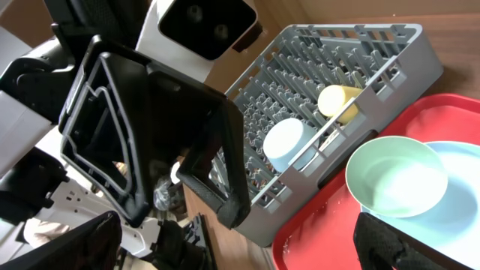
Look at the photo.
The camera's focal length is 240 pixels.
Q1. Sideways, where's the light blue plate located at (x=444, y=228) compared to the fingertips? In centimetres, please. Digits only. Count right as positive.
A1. 25.9

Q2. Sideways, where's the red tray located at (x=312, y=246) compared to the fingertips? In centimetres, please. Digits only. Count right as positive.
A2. 12.5

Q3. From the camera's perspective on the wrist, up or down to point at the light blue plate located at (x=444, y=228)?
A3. down

